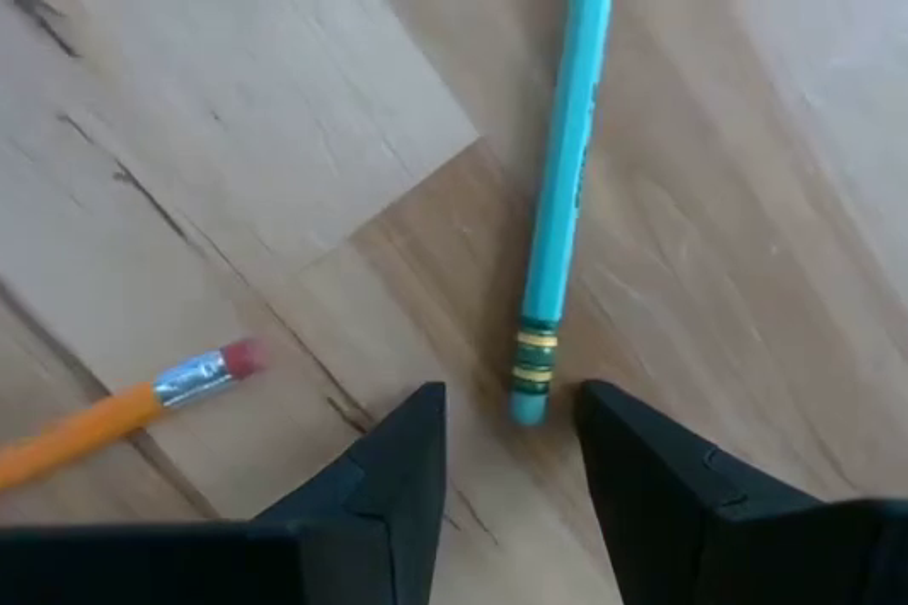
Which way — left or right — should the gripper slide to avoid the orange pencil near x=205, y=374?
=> right
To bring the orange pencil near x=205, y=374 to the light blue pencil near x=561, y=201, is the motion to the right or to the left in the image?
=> right
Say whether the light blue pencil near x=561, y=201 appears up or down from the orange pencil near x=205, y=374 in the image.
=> up
